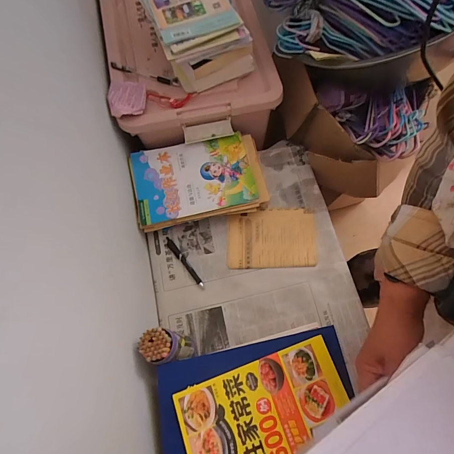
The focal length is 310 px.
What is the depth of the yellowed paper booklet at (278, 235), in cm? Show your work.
Opposite edges: (227, 240), (317, 236)
True size ≈ 20.6 cm
Apparent size = √((317 - 227)² + (240 - 236)²) = 90 px
Distance from the camera = focal length × true size / apparent size = 310 × 20.6 / 90 = 71.0 cm
